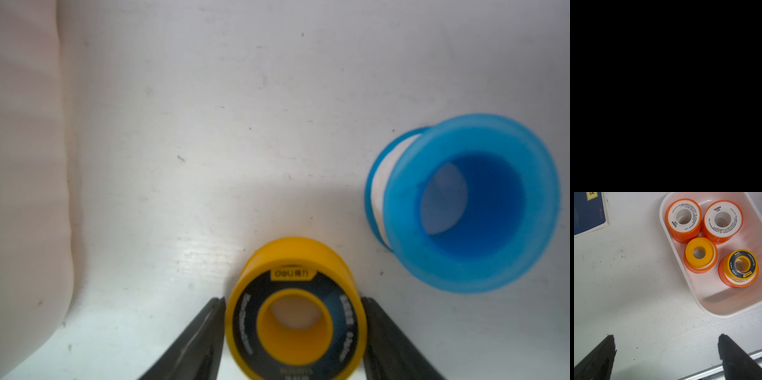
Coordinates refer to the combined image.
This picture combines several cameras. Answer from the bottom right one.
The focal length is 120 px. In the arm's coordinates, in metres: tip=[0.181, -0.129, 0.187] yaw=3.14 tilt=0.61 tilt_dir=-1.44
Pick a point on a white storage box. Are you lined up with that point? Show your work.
White storage box: at (732, 301)
Going straight down, the gripper lands at: (678, 308)
Offset right in the picture ≈ 0.113 m
Offset up in the picture ≈ 0.017 m
Picture right, in the arm's axes = (cos(yaw), sin(yaw)) = (cos(3.14), sin(3.14)) = (-1.000, 0.002)
Picture up, in the arm's axes = (-sin(yaw), cos(yaw)) = (-0.002, -1.000)
Move = offset right × picture right + offset up × picture up = 0.113 × (-1.000, 0.002) + 0.017 × (-0.002, -1.000) = (-0.113, -0.017) m
Goal = tip + move = (0.181, -0.129) + (-0.113, -0.017) = (0.068, -0.146) m
Length of the move = √((-0.113)² + (-0.017)²) = 0.114 m
Lined up (within 0.02 m)? 0.114 ≥ 0.02, so no
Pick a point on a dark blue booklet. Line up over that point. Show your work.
Dark blue booklet: at (581, 203)
Going straight down, the gripper lands at: (678, 308)
Offset right in the picture ≈ -0.260 m
Offset up in the picture ≈ 0.263 m
Picture right, in the arm's axes = (cos(yaw), sin(yaw)) = (cos(3.14), sin(3.14)) = (-1.000, 0.002)
Picture up, in the arm's axes = (-sin(yaw), cos(yaw)) = (-0.002, -1.000)
Move = offset right × picture right + offset up × picture up = -0.260 × (-1.000, 0.002) + 0.263 × (-0.002, -1.000) = (0.259, -0.264) m
Goal = tip + move = (0.181, -0.129) + (0.259, -0.264) = (0.440, -0.393) m
Length of the move = √(0.259² + (-0.264)²) = 0.370 m
Lined up before the move (within 0.02 m)? 0.370 ≥ 0.02, so no
